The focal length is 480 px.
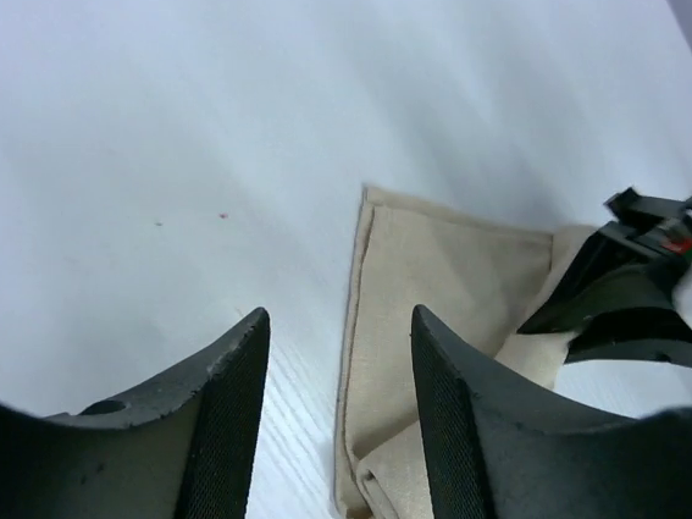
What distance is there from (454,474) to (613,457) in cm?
5.5

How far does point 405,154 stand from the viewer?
0.284 m

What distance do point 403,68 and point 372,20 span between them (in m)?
0.034

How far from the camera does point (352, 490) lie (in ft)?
0.755

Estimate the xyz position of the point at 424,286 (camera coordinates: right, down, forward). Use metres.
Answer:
(0.044, 0.015, 0.273)

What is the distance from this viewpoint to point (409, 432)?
0.769ft

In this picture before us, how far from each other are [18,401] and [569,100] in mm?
407

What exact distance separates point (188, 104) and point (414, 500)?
20.7cm

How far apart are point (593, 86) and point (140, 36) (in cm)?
36.2

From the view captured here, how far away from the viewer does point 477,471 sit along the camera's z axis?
0.255ft

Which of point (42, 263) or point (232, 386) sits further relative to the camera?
point (42, 263)

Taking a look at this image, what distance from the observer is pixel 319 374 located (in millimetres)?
231

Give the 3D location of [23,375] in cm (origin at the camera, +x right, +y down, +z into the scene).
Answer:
(-11.6, 4.2, 17.0)

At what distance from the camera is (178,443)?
0.232 ft

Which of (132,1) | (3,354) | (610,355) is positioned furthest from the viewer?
(610,355)

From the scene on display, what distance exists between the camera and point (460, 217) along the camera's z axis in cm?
29.9

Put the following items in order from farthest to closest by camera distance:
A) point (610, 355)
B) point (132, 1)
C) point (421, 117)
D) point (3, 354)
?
point (421, 117) > point (610, 355) > point (132, 1) > point (3, 354)

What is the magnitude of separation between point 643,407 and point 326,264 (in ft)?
0.949

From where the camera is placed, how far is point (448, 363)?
10.2 centimetres

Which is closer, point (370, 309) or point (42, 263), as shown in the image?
point (42, 263)

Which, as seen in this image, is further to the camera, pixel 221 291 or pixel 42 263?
pixel 221 291

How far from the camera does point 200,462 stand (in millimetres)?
81

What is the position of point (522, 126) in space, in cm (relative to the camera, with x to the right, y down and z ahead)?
(12.8, -9.6, 34.6)
